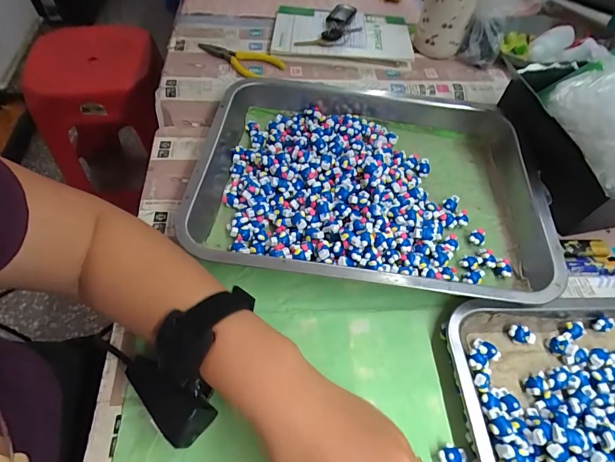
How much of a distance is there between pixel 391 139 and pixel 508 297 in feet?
0.758

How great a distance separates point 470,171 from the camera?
1.431 ft

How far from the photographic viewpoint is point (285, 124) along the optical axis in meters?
0.454

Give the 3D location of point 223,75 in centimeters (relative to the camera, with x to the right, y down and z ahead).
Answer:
(-11.7, -21.5, 51.0)

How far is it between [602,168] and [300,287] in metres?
0.302

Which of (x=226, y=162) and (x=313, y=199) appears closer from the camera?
(x=313, y=199)

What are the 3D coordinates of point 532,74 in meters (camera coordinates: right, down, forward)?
(0.264, -0.184, 0.432)

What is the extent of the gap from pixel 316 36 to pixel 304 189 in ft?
0.870

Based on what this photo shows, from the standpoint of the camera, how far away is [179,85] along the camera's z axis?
49.0cm

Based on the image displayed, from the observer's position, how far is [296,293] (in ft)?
1.117

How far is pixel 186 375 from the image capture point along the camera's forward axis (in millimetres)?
246

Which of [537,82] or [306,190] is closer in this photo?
[306,190]

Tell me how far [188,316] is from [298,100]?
0.336 meters

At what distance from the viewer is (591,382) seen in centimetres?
30.6

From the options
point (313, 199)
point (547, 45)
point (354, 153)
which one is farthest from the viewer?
point (547, 45)

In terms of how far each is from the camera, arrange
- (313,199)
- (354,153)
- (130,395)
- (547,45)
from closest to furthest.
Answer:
(130,395) < (313,199) < (354,153) < (547,45)

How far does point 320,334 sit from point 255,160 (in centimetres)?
20.9

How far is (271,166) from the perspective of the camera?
0.388 metres

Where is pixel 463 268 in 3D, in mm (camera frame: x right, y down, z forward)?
(153, 36, 361)

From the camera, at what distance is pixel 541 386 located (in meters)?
0.297

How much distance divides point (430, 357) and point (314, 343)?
101 mm

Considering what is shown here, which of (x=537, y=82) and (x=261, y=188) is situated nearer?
(x=261, y=188)

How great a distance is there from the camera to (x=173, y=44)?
22.33 inches
